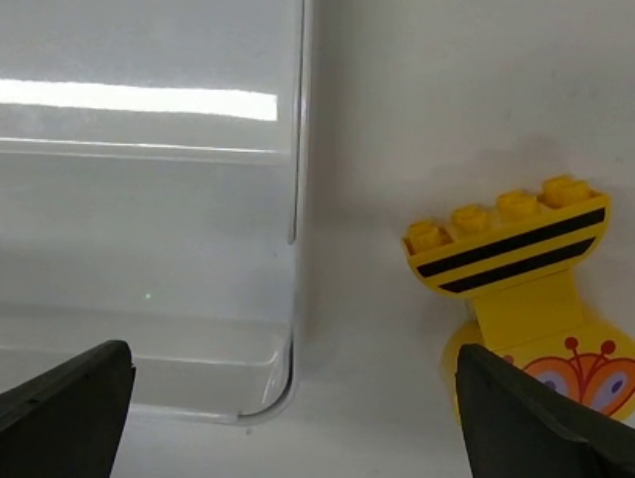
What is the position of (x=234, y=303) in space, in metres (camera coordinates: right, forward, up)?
(-0.031, 0.225, -0.024)

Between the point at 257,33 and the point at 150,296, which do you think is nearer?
the point at 257,33

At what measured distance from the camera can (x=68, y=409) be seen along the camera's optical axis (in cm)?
11.2

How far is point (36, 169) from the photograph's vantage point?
8.63 inches

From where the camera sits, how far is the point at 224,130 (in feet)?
0.70

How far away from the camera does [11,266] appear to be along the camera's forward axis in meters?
0.23

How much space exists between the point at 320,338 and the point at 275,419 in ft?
0.13

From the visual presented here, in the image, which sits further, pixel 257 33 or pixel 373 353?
pixel 373 353

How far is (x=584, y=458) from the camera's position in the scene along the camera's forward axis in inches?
3.05

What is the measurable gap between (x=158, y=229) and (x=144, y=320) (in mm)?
36

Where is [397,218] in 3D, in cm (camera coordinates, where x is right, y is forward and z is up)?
(2.9, 21.8, 0.7)

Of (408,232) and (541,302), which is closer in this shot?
(541,302)

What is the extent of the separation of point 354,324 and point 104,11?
139 millimetres

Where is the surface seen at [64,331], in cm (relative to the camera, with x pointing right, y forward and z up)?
(-9.8, 23.1, -3.6)

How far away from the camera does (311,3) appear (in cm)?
20.1

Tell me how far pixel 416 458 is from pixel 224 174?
13.3 centimetres

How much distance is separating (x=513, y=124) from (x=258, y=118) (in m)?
0.09

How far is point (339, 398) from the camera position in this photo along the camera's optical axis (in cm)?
23.3

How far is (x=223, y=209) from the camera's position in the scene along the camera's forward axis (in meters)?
0.22

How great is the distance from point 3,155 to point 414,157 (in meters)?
0.15

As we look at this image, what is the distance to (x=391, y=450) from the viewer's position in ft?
0.78
